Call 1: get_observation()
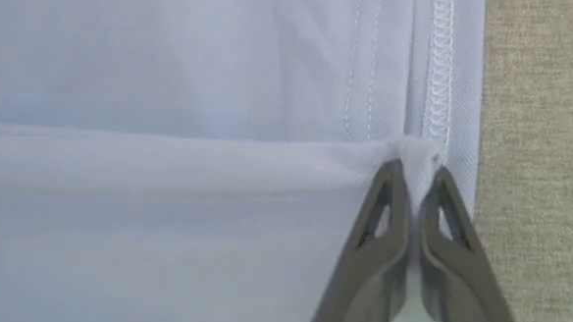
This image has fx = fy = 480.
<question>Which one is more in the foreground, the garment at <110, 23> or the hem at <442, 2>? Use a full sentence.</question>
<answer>Out of the garment at <110, 23> and the hem at <442, 2>, closest to the camera is the hem.</answer>
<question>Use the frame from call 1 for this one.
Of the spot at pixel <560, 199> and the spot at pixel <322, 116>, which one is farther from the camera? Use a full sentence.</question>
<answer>Comparing the spot at pixel <322, 116> with the spot at pixel <560, 199>, the object at greater depth is the spot at pixel <322, 116>.</answer>
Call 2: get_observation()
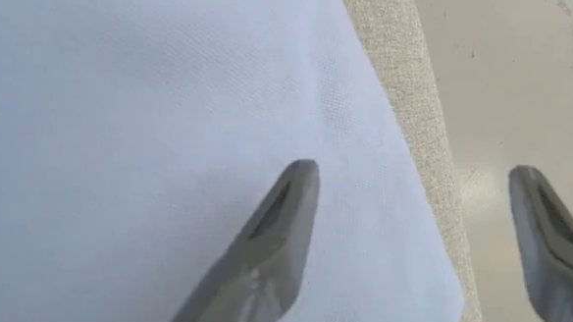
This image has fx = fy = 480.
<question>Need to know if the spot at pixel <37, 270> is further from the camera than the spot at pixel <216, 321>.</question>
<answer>Yes.</answer>
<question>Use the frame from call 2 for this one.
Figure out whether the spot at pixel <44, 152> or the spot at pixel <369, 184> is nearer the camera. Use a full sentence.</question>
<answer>Comparing the spot at pixel <369, 184> and the spot at pixel <44, 152>, the smaller distance from the camera belongs to the spot at pixel <44, 152>.</answer>
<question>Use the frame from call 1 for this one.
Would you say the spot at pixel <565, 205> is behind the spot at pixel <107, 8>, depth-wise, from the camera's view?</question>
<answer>No.</answer>
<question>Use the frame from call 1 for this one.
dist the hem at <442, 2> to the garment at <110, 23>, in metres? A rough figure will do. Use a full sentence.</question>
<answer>Going straight from the hem at <442, 2> to the garment at <110, 23> covers 0.12 m.</answer>
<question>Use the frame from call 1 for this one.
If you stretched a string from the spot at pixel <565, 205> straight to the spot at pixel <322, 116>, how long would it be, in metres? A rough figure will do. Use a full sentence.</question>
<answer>The spot at pixel <565, 205> and the spot at pixel <322, 116> sit about 0.07 m from each other.</answer>
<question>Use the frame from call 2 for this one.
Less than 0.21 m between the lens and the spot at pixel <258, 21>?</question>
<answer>Yes.</answer>
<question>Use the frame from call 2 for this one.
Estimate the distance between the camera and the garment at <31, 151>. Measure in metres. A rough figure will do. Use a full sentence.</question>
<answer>The garment at <31, 151> lies at roughly 0.13 m from the camera.</answer>
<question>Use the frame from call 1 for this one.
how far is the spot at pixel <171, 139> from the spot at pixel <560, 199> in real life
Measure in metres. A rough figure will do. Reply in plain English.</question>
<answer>Straight-line distance, the spot at pixel <560, 199> to the spot at pixel <171, 139>: 0.12 m.</answer>
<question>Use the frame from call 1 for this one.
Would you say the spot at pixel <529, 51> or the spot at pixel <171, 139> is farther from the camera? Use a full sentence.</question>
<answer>Between the spot at pixel <171, 139> and the spot at pixel <529, 51>, the one that lies farther from the camera is the spot at pixel <171, 139>.</answer>
